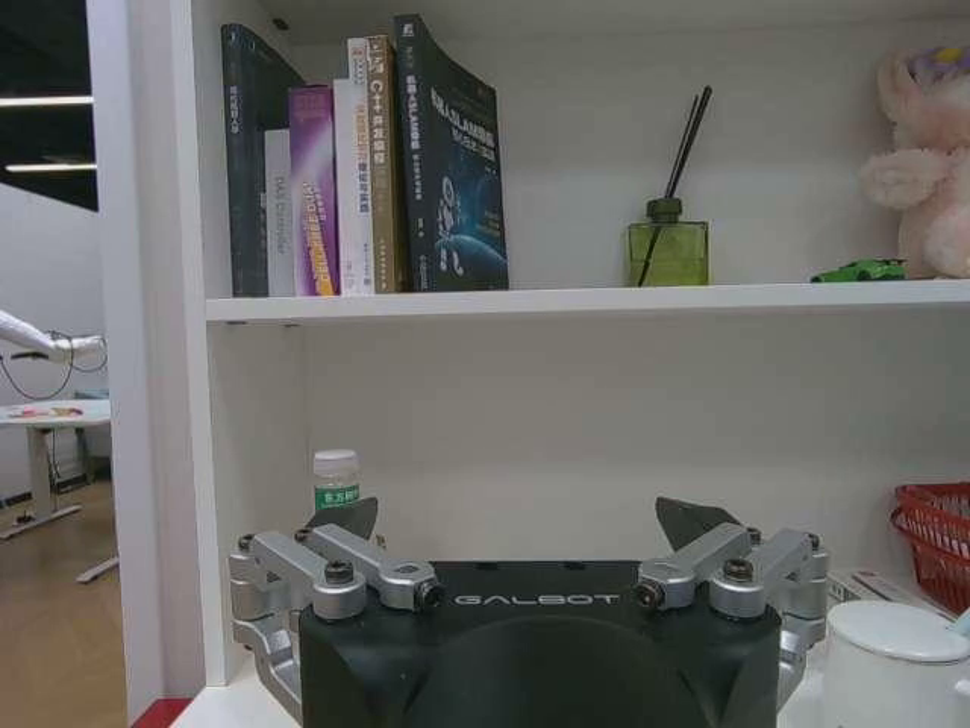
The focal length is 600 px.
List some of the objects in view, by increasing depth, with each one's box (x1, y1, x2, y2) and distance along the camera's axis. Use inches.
- white ceramic mug: [823, 601, 970, 728]; 15.2 in
- green toy car: [811, 259, 905, 282]; 18.0 in
- book: [347, 38, 374, 294]; 19.4 in
- book: [367, 35, 409, 293]; 21.1 in
- white capped bottle: [314, 449, 359, 513]; 21.2 in
- book: [333, 79, 373, 296]; 21.7 in
- book: [289, 85, 340, 296]; 21.9 in
- book: [221, 24, 303, 296]; 22.1 in
- book: [264, 129, 296, 296]; 22.5 in
- book: [394, 15, 508, 291]; 23.6 in
- pink plush toy: [861, 49, 970, 279]; 24.6 in
- red plastic basket: [891, 482, 970, 614]; 24.8 in
- green glass diffuser bottle: [627, 197, 709, 287]; 26.8 in
- white table: [0, 400, 118, 582]; 110.0 in

